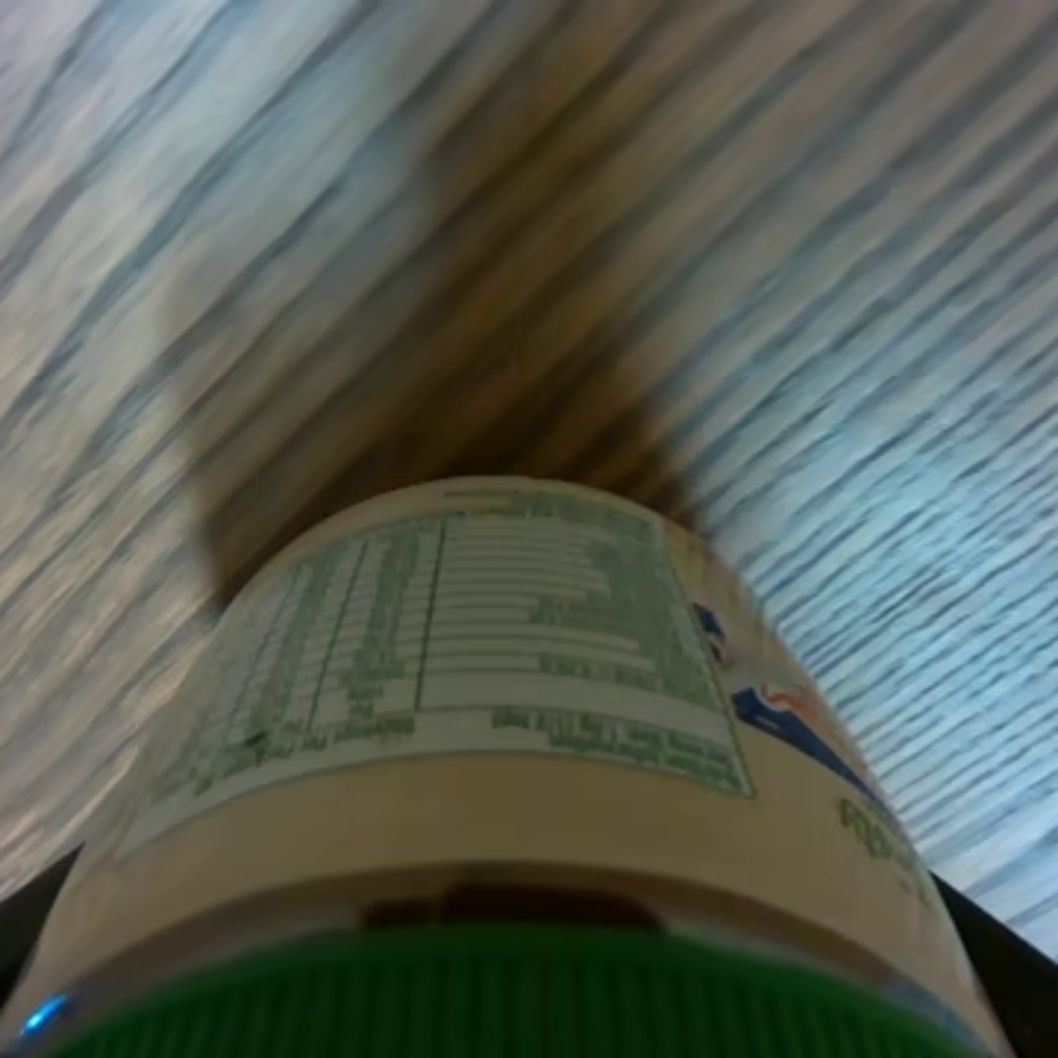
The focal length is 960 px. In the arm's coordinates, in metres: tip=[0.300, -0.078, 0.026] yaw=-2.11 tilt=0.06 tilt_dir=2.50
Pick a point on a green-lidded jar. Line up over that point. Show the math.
Green-lidded jar: at (492, 827)
Spot straight below the gripper: (507, 671)
Offset right in the image ≈ 0.000 m
Offset up in the image ≈ 0.031 m (as if seen from straight overhead; perspective puts the point's pixel below the landing spot)
Image right, in the arm's axes = (cos(yaw), sin(yaw)) = (cos(-2.11), sin(-2.11)) = (-0.513, -0.858)
Image up, in the arm's axes = (-sin(yaw), cos(yaw)) = (0.858, -0.513)
Move = offset right × image right + offset up × image up = 0.000 × (-0.513, -0.858) + 0.031 × (0.858, -0.513) = (0.027, -0.016) m
Goal = tip + move = (0.300, -0.078) + (0.027, -0.016) = (0.327, -0.094) m
Length of the move = √(0.027² + (-0.016)²) = 0.031 m
Lined up before moving (within 0.02 m)? 0.031 ≥ 0.02, so no
